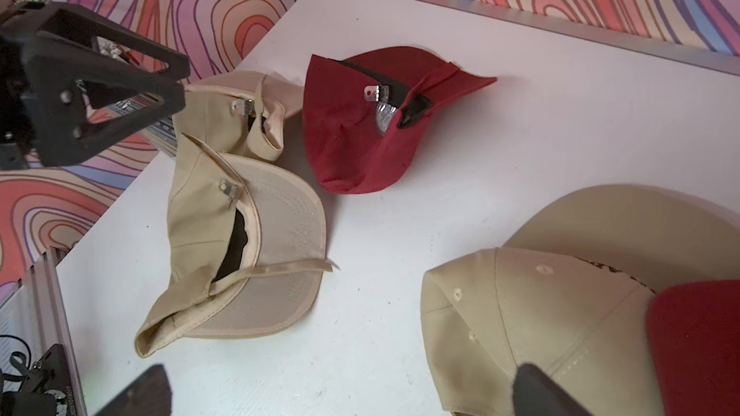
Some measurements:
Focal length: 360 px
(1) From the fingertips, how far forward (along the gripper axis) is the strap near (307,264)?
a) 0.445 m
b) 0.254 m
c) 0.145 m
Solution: b
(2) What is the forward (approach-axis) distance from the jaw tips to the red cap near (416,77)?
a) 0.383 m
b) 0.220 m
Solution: a
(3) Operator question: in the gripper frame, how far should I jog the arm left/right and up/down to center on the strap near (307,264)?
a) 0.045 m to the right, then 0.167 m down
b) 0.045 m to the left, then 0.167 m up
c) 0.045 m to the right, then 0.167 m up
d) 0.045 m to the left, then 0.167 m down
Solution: d
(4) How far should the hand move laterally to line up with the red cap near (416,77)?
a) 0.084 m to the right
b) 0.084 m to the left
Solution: a
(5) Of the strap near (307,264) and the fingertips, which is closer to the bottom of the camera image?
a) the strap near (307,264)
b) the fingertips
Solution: b
